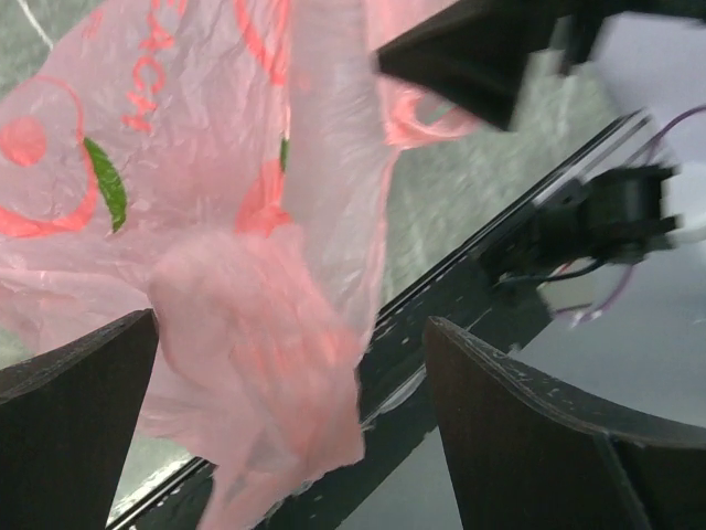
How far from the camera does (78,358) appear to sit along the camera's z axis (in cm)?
9.7

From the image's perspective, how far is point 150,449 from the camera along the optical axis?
35.9 centimetres

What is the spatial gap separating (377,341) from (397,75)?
27.4cm

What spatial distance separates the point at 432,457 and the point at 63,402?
43.4 centimetres

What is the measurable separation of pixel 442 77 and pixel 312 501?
350mm

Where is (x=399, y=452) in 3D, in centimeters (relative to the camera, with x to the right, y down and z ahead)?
(4.3, 17.6, 45.2)

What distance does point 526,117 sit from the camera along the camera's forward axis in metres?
0.606

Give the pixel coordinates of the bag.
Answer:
[173, 166]

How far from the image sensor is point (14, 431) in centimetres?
7.3

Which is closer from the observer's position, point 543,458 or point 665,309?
point 543,458

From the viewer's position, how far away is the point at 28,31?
360 mm

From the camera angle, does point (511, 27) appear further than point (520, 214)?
No

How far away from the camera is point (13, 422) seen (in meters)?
0.073

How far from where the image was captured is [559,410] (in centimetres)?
8.1

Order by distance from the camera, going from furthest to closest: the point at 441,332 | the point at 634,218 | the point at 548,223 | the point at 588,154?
the point at 588,154
the point at 548,223
the point at 634,218
the point at 441,332

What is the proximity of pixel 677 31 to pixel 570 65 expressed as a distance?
21.17 inches

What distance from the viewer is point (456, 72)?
23.4cm

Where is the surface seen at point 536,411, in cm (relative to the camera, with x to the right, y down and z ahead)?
(3.0, 2.4, 8.0)
